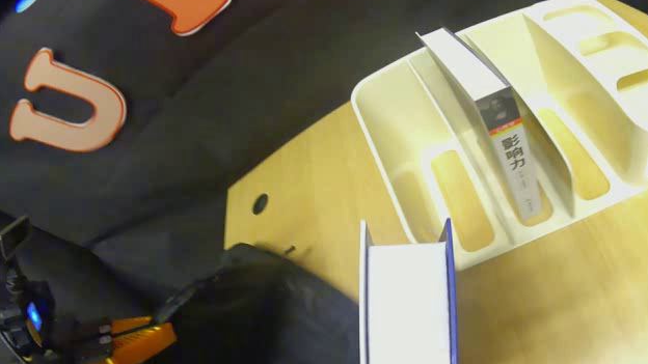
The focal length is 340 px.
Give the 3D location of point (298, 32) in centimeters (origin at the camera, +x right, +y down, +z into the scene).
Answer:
(-5.8, -29.4, 52.8)

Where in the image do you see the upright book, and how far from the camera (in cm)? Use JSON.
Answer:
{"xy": [510, 152], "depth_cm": 25.8}

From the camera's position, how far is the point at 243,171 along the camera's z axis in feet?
2.740

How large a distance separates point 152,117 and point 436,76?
0.534 metres

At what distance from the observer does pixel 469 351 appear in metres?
0.320

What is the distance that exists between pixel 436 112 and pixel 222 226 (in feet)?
1.946

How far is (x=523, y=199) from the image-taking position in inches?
12.61

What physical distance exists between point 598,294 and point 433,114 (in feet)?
1.136

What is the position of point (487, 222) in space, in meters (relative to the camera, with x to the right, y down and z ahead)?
(0.210, 0.054, 0.395)

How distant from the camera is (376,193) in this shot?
0.552 m

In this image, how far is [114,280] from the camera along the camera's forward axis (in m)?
0.681

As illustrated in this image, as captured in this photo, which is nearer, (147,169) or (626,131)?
(626,131)

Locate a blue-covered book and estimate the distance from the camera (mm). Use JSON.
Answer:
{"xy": [408, 355], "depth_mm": 100}

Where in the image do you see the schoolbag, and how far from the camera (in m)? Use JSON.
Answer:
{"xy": [284, 324], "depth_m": 0.471}

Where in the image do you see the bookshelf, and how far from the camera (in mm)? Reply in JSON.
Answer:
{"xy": [439, 137], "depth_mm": 491}

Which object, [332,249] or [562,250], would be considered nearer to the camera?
[562,250]

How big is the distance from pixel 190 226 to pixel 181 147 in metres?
0.213

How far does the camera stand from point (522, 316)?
30.1 centimetres

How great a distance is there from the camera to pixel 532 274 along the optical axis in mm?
321

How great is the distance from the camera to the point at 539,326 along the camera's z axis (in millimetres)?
283

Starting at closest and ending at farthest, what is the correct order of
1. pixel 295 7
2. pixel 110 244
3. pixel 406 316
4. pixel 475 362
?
pixel 406 316, pixel 475 362, pixel 295 7, pixel 110 244
